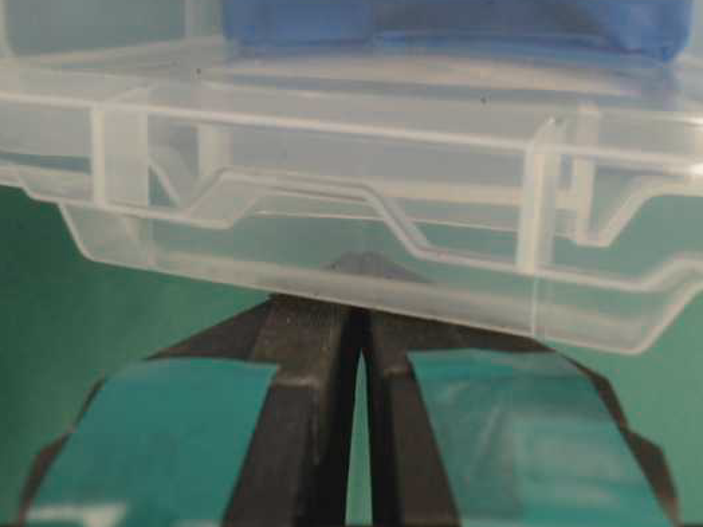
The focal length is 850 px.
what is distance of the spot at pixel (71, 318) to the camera 0.365 meters
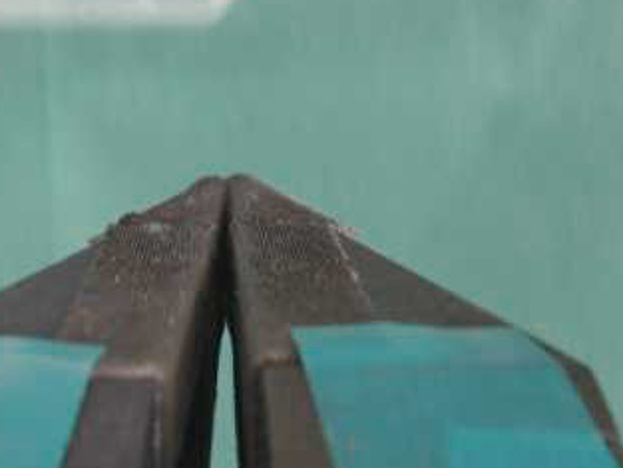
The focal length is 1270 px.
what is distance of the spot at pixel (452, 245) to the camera 0.270 meters
